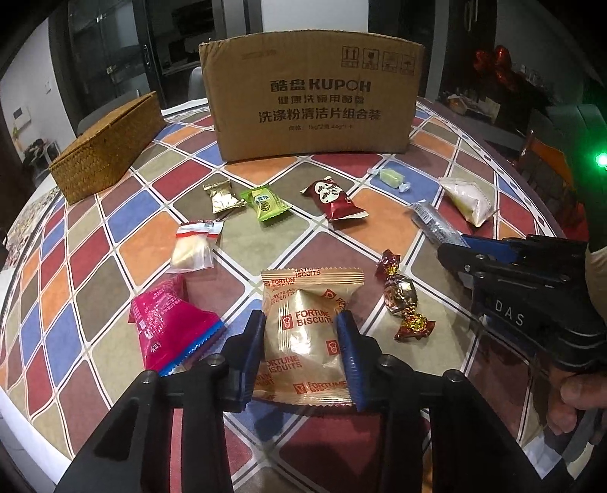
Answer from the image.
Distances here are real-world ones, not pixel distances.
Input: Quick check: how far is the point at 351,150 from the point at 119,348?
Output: 30.9 centimeters
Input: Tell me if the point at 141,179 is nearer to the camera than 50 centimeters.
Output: yes
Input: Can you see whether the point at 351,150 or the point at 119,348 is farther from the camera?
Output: the point at 351,150
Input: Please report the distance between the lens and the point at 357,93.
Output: 19.3 centimeters
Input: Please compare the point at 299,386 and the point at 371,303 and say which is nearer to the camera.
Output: the point at 299,386
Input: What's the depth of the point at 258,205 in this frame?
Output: 18.9 centimeters
